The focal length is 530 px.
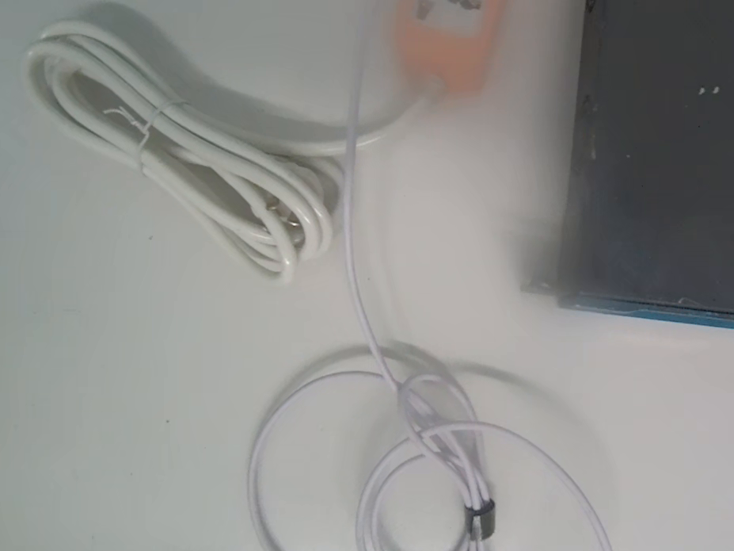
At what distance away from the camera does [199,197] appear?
27.5 centimetres

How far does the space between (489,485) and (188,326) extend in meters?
0.18

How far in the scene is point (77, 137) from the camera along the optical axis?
0.29 metres

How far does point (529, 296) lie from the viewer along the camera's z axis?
0.27 metres

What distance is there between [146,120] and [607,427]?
0.891 ft

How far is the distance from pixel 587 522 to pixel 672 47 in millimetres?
222

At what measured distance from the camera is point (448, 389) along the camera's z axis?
0.28 m

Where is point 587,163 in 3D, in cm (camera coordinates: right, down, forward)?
(10.2, -4.8, 23.0)

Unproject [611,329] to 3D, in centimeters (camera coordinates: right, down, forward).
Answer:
(13.0, 2.7, 26.3)

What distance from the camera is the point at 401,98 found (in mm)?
289

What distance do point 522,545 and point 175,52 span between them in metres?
0.31

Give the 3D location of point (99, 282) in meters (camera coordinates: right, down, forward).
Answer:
(-0.138, 0.004, 0.311)

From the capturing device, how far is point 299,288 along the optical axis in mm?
292

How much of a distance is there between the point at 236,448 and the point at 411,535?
0.330 ft

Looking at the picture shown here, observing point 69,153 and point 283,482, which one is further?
point 69,153

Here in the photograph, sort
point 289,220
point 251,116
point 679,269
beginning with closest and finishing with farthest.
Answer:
point 679,269, point 289,220, point 251,116

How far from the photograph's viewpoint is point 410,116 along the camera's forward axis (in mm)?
276

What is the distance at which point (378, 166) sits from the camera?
28.9 centimetres

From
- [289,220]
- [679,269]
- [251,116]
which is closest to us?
[679,269]

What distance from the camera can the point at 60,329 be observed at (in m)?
0.31

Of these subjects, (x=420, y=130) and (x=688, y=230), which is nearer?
(x=688, y=230)

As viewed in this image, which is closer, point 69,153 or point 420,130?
point 420,130

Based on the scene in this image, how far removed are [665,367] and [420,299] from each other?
13.3 cm
